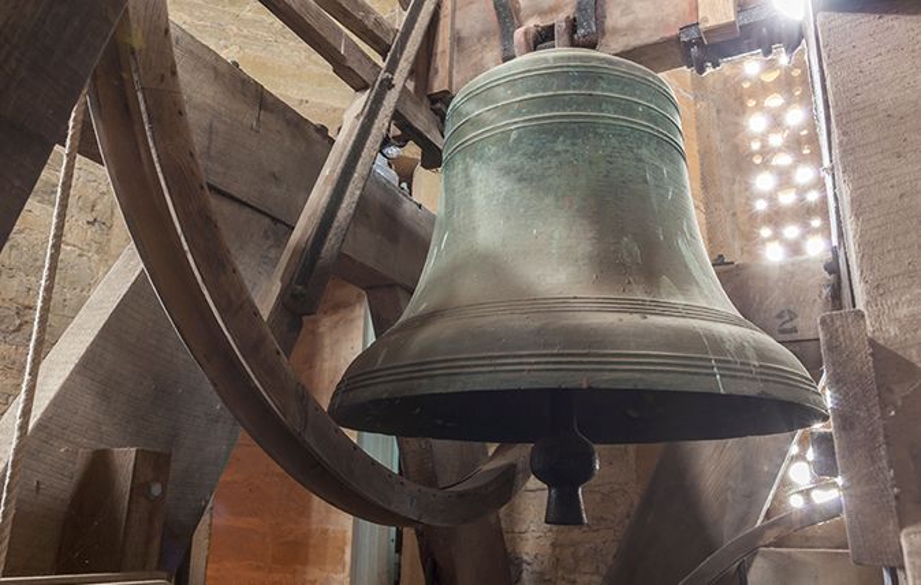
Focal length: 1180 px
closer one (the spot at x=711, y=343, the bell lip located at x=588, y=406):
The spot at x=711, y=343
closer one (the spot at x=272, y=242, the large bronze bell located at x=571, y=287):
The large bronze bell located at x=571, y=287
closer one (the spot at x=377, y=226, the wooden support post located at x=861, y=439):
The wooden support post located at x=861, y=439
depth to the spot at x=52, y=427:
215 cm
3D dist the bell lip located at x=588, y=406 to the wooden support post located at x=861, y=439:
82 cm
